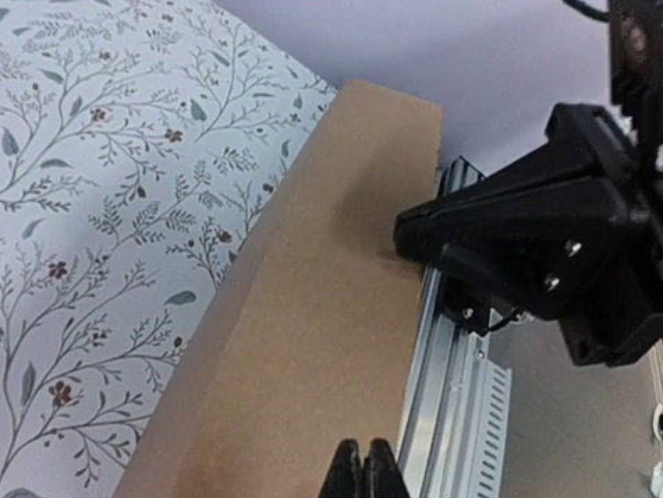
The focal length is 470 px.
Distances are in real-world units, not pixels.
line length the point at x=631, y=98 to the point at x=529, y=180: 48 mm.
depth at the point at x=404, y=109: 260 mm.
extra camera distance the point at x=68, y=27 compared to the point at x=631, y=98: 301 mm.
farther one between the point at x=376, y=225 and the point at x=595, y=158: The point at x=376, y=225.
measured depth of the point at x=32, y=183: 318 mm.
the point at x=529, y=180 z distance from camera: 157 mm.
